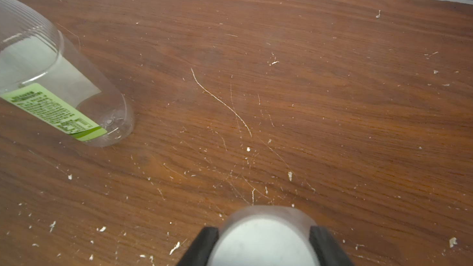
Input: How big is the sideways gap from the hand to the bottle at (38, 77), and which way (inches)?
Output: left by 7.2 in
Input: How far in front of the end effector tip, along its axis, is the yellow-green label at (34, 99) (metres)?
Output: about 0.111 m
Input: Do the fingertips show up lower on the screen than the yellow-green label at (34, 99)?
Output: yes
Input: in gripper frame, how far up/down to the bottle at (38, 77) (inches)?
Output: up by 1.3 in
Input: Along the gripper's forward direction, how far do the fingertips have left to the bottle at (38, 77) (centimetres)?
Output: about 11.2 cm
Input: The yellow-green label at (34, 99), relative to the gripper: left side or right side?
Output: left
